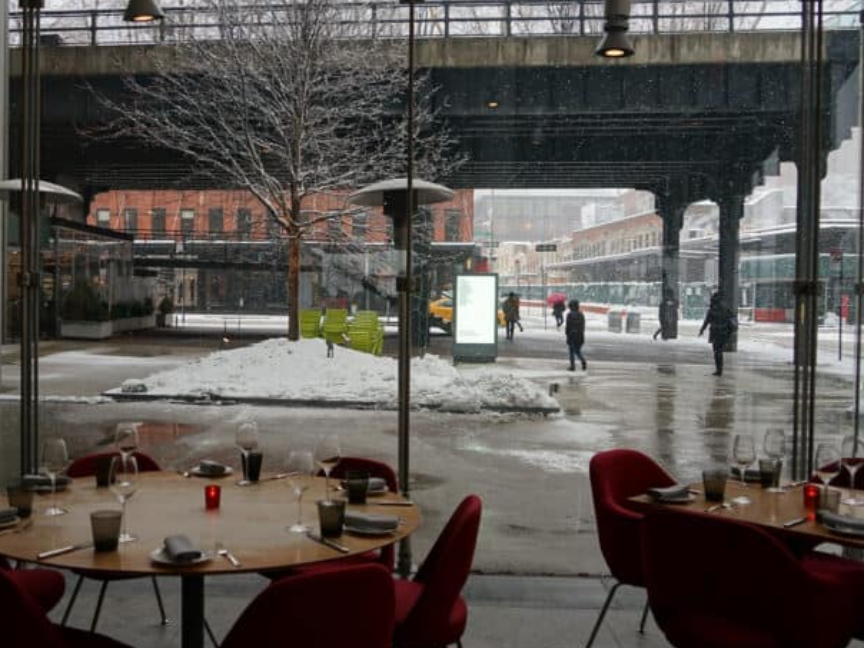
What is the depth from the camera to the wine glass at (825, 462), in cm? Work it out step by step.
Edges: (832, 440), (826, 485)
True size across the view: about 20.2 cm
Apparent size = sqrt((832 - 826)^2 + (485 - 440)^2) = 45 px
Focal length: about 890 px
Depth = focal length * true size / apparent size = 890 * 20.2 / 45 = 399.5 cm
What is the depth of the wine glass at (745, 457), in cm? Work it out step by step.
Edges: (743, 434), (743, 481)
True size across the view: about 22.2 cm
Apparent size = 481 - 434 = 47 px
Depth = focal length * true size / apparent size = 890 * 22.2 / 47 = 420.4 cm
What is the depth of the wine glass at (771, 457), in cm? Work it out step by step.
Edges: (774, 427), (767, 486)
True size across the view: about 26.9 cm
Apparent size = sqrt((774 - 767)^2 + (486 - 427)^2) = 59 px
Depth = focal length * true size / apparent size = 890 * 26.9 / 59 = 405.8 cm
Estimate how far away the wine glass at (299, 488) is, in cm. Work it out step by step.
Edges: (301, 450), (301, 532)
True size across the view: about 31.7 cm
Apparent size = 532 - 450 = 82 px
Depth = focal length * true size / apparent size = 890 * 31.7 / 82 = 344.1 cm
